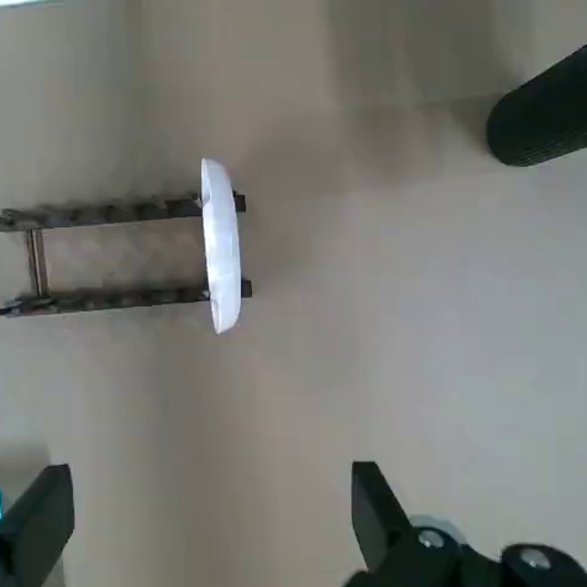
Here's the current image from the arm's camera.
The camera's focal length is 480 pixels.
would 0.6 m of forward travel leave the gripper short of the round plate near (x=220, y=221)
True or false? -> false
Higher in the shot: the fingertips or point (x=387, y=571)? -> the fingertips
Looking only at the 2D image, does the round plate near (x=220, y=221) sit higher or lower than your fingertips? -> higher
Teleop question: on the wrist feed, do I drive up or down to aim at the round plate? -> up
